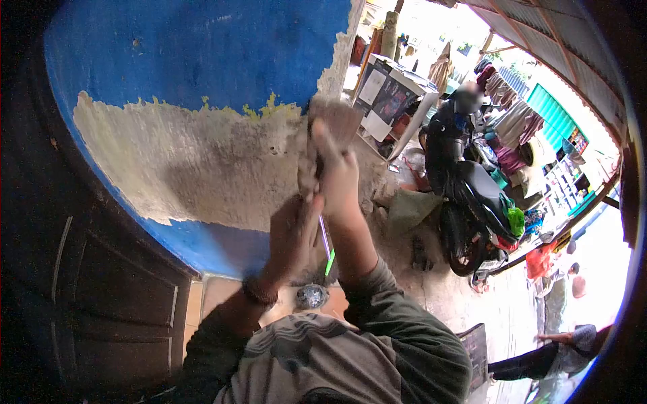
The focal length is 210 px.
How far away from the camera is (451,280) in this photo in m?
1.49

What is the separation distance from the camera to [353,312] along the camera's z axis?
0.32 meters

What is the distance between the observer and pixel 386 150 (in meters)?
2.10

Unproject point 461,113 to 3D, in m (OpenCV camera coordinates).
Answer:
(1.242, -0.714, 1.397)

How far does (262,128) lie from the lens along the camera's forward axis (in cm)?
28.2

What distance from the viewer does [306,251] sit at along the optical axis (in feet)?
0.82

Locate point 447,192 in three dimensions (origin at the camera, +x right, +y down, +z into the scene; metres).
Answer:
(1.072, -0.023, 1.493)

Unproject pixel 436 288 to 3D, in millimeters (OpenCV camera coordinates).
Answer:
(985, 783, 1419)

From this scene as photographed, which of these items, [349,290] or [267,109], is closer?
[267,109]

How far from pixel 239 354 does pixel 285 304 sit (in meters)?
0.99

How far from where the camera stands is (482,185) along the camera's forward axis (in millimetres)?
1120

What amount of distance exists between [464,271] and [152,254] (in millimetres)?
2216

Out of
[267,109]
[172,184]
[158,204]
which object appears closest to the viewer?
[267,109]

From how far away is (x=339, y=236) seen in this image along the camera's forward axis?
0.29 meters

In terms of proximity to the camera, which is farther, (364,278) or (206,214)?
(206,214)

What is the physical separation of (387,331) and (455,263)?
5.719 ft

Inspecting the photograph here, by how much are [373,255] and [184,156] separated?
373mm

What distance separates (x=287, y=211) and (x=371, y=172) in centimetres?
189.0

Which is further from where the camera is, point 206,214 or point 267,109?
point 206,214

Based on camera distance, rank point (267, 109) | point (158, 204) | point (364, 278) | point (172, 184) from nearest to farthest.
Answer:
point (267, 109) < point (364, 278) < point (172, 184) < point (158, 204)

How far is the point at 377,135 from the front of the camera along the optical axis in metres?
1.93

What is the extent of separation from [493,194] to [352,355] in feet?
4.53

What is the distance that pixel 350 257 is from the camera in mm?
303
